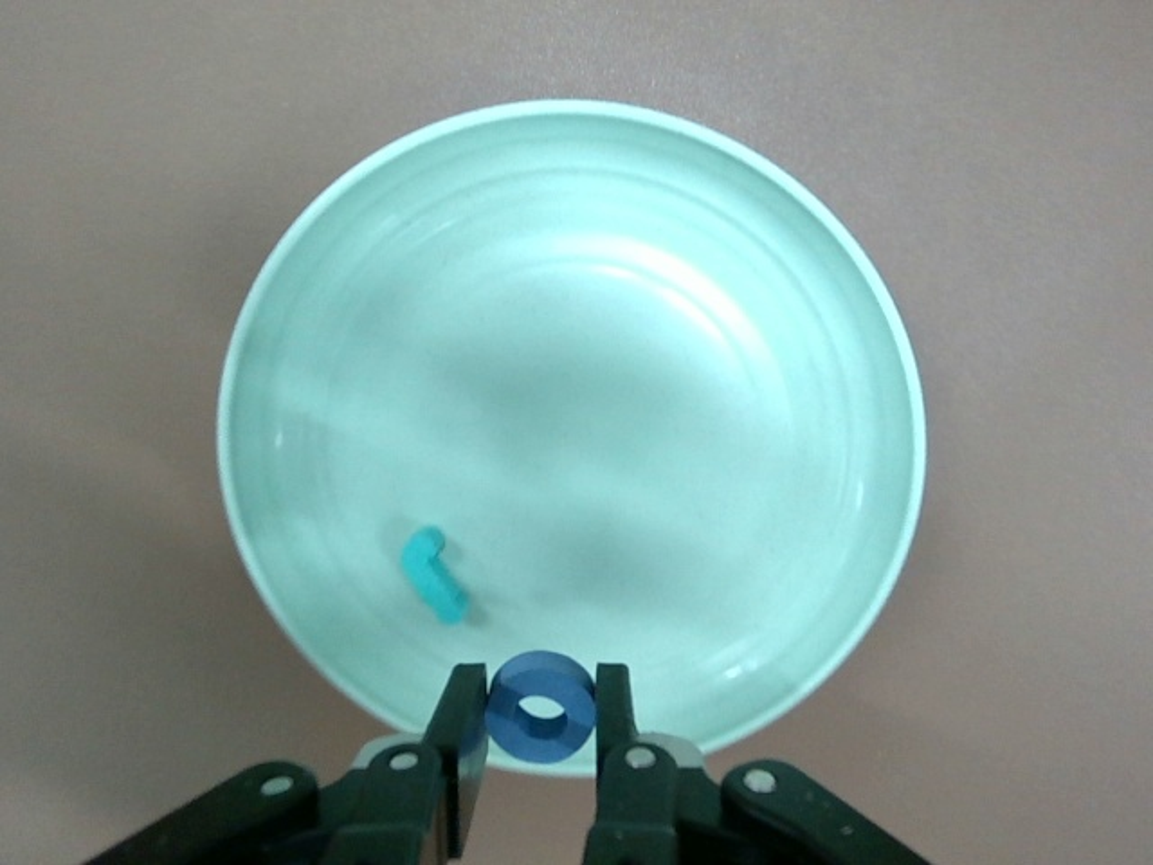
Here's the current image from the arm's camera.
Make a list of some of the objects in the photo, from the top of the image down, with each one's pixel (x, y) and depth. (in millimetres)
1. light green bowl: [590, 382]; 209 mm
2. teal bent plastic piece: [435, 584]; 223 mm

